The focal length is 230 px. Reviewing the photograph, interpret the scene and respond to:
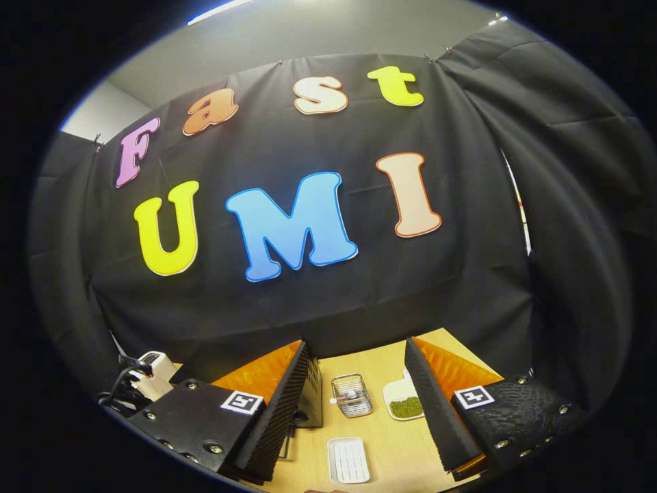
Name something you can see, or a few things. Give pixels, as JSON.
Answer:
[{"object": "pale wooden table", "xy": [382, 444]}]

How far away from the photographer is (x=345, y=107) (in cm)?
62.3

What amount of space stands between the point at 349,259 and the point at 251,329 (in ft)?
1.345

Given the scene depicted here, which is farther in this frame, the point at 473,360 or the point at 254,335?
the point at 254,335

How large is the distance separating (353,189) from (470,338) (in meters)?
0.709

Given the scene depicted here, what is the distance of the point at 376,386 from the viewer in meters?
0.449

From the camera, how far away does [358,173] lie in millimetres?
641

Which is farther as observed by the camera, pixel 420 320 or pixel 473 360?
pixel 420 320

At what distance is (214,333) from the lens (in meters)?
0.636

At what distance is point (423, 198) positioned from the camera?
0.647 metres

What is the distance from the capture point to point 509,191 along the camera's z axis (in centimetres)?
56.1

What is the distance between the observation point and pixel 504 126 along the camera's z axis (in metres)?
0.489

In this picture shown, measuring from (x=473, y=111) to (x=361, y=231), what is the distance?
0.745 m

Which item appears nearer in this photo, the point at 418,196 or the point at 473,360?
the point at 473,360

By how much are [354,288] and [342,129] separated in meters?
0.582

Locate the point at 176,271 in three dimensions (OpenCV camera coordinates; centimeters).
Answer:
(-51.5, 9.0, 60.7)

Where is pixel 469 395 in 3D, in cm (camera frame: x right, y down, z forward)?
(5.3, 6.7, 5.3)

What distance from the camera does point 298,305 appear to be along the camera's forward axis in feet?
2.123
